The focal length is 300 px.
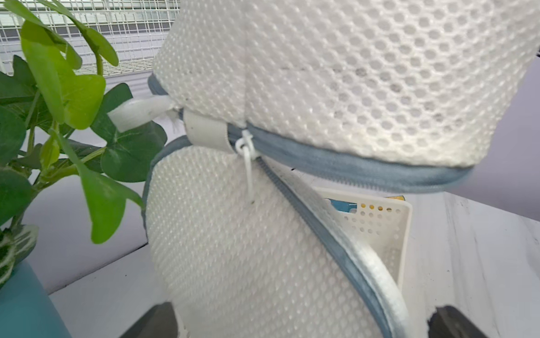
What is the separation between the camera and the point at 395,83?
7.9 cm

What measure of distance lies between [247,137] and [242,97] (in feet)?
0.041

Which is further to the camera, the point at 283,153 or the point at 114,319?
the point at 114,319

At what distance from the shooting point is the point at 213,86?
10.7 centimetres

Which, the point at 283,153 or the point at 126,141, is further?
the point at 126,141

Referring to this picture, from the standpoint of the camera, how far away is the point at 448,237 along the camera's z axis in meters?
0.535

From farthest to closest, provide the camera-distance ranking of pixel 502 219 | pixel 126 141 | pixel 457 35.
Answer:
pixel 502 219
pixel 126 141
pixel 457 35

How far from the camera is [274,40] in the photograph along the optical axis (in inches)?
3.52

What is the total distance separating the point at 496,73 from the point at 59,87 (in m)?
0.201

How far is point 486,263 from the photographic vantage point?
0.471 meters

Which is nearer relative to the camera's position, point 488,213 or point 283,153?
point 283,153

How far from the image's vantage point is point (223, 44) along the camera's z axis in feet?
0.329

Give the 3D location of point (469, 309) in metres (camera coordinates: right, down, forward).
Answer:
(0.279, 0.182, 0.406)

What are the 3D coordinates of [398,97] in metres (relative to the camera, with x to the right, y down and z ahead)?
(0.036, -0.019, 0.080)

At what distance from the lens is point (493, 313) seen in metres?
0.395

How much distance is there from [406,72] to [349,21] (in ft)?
0.065

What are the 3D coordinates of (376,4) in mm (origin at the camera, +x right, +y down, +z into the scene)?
(28, -40, 75)

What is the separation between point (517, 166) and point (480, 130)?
2.258 feet

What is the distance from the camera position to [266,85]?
0.095 metres

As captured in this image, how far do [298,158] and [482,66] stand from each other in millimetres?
57

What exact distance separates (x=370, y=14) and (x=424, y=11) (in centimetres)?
1.3

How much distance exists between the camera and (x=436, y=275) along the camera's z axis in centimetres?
46.3

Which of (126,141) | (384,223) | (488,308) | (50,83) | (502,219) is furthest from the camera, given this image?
(502,219)
